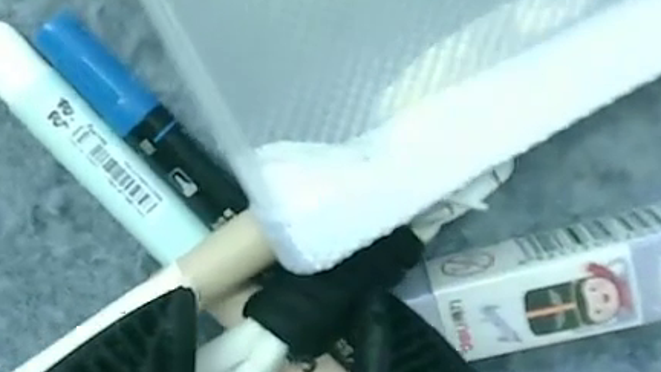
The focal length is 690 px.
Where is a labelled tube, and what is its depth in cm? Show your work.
Location: (568, 273)
Edges: (551, 230), (576, 339)
Size in pixels = √((576 − 551)² + (339 − 230)²) = 112 px
Actual size ≈ 2.0 cm
Depth = focal length × actual size / size in pixels = 690 × 2.0 / 112 = 12.3 cm
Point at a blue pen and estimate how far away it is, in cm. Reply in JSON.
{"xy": [115, 104], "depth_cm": 13.0}
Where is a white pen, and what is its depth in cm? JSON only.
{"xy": [65, 126], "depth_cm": 13.1}
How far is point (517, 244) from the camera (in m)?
0.133
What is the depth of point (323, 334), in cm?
12.6
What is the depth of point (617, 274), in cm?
12.1
